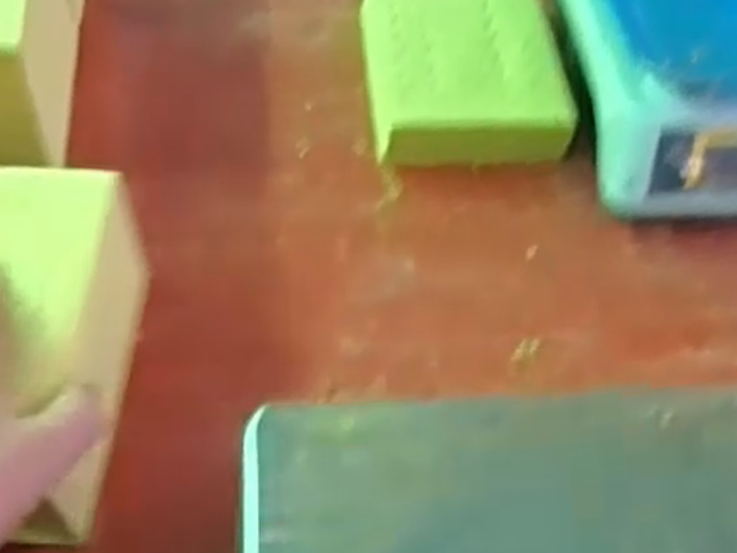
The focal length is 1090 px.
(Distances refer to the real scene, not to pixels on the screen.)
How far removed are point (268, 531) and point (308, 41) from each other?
0.421 meters

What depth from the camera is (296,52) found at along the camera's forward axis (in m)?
0.716

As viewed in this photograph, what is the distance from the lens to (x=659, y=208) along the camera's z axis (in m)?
0.602

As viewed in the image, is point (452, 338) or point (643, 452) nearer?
point (643, 452)

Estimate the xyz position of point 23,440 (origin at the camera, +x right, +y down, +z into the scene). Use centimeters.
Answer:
(-13.0, 6.1, 40.9)

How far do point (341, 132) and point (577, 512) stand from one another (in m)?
0.346

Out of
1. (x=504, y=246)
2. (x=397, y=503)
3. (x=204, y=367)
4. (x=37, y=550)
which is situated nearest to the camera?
(x=397, y=503)

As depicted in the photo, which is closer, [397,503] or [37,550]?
[397,503]

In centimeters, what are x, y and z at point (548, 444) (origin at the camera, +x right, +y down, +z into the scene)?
(6.6, 6.1, 39.5)

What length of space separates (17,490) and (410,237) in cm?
27.9

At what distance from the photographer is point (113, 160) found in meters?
0.638

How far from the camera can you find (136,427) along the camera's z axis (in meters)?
0.519

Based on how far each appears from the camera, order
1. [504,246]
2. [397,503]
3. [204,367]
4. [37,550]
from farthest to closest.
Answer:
[504,246]
[204,367]
[37,550]
[397,503]

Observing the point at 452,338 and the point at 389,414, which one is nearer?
the point at 389,414

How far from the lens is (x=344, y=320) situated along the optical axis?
57.2 centimetres

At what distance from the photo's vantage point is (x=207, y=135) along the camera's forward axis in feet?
2.153

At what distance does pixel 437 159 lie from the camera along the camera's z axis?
64.1cm

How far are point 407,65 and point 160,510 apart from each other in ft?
1.058

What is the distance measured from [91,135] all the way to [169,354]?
0.558ft

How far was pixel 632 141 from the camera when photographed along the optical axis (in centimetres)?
58.3

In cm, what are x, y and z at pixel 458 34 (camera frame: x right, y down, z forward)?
(5.7, -15.3, 68.9)

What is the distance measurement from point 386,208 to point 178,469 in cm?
20.3

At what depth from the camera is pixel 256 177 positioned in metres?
0.638
